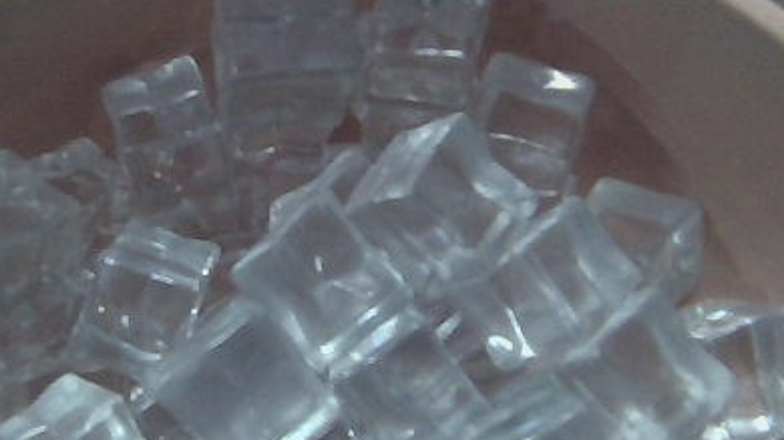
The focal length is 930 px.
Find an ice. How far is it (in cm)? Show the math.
Location: (658, 226)
Endpoints: (625, 181), (697, 280)
Size in pixels = sqrt((697 - 625)**2 + (280 - 181)**2) = 122 px
Physical size ~ 2.4 cm
Depth = focal length * physical size / size in pixels = 930 * 2.4 / 122 = 18.3 cm
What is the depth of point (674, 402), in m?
0.16
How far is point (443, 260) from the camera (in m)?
0.17
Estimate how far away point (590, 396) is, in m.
0.16
